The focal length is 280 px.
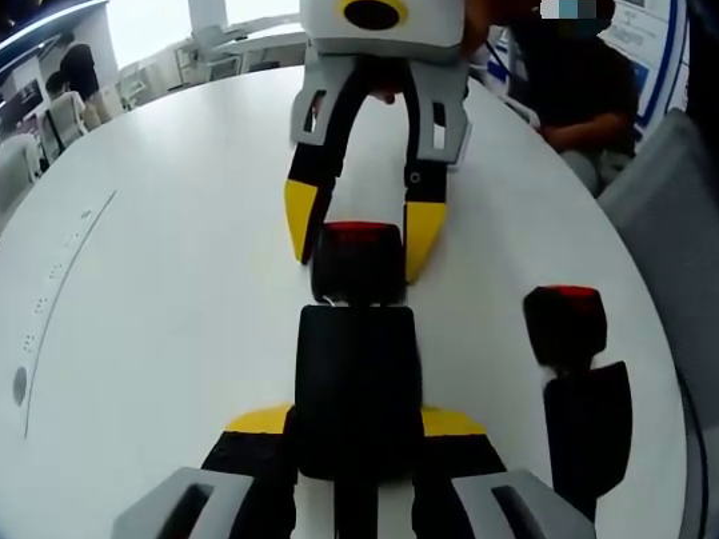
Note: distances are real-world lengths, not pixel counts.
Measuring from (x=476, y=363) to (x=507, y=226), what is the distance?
4.62 inches

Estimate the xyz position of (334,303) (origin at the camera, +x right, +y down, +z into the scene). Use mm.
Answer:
(-13, 18, 148)

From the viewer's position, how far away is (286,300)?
0.523 feet

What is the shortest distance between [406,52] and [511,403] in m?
0.193

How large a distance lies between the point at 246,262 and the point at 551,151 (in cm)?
38.2

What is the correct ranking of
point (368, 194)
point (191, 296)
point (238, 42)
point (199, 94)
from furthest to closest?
point (238, 42) → point (199, 94) → point (368, 194) → point (191, 296)

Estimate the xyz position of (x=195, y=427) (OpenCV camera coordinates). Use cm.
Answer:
(-8.5, 8.3, 11.2)

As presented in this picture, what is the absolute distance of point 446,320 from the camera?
0.152 meters

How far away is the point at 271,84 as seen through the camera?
0.420 metres

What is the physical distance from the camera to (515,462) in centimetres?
10.3

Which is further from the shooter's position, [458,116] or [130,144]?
[130,144]

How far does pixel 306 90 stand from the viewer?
0.458 ft

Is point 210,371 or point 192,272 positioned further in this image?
point 192,272

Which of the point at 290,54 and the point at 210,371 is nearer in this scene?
the point at 210,371

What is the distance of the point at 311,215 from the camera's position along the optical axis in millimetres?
157

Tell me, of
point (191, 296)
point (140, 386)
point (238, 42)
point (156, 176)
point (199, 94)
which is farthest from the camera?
point (238, 42)

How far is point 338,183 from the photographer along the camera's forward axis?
224mm

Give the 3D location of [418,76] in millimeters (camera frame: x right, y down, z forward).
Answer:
(33, -104, 125)

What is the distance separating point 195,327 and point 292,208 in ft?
0.305

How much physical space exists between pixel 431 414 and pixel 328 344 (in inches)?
1.92

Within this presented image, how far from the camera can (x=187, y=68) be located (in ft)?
9.264

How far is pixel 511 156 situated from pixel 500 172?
0.049 m

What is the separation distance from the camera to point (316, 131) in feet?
0.474
